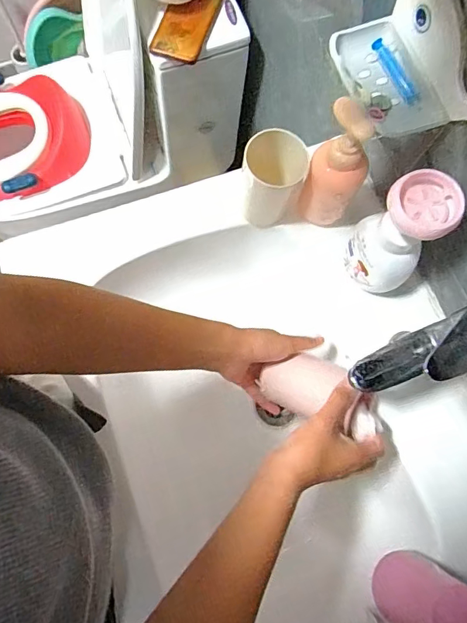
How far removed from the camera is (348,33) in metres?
0.43

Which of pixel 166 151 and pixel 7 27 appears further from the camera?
pixel 7 27

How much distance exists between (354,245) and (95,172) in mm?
677

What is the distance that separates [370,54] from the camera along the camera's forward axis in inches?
17.29

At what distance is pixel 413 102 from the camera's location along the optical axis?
1.421 ft

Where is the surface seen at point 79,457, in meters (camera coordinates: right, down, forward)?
(-0.126, 0.119, 0.360)

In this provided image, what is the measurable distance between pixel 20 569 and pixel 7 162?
2.854 ft

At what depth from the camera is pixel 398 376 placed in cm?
42.6

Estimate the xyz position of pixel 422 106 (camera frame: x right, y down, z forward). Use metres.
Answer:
(0.181, -0.197, 0.428)

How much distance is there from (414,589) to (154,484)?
320mm

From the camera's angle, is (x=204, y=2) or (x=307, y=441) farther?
(x=204, y=2)

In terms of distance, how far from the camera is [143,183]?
37.41 inches

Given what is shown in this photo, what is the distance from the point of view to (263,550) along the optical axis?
366mm

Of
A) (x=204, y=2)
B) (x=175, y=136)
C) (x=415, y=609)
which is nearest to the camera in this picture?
(x=415, y=609)

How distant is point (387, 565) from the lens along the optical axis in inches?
17.96

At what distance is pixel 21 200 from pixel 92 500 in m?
0.76

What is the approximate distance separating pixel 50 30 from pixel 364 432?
1.39m

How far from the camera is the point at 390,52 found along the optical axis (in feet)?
1.45

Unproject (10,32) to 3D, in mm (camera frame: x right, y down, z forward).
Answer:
(-681, -850, 1273)

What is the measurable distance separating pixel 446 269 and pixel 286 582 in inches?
15.47

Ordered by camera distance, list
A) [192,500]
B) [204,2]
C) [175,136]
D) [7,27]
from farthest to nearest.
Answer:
[7,27] > [175,136] > [204,2] > [192,500]

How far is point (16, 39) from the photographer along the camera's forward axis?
51.10 inches

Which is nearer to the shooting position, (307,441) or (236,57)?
(307,441)
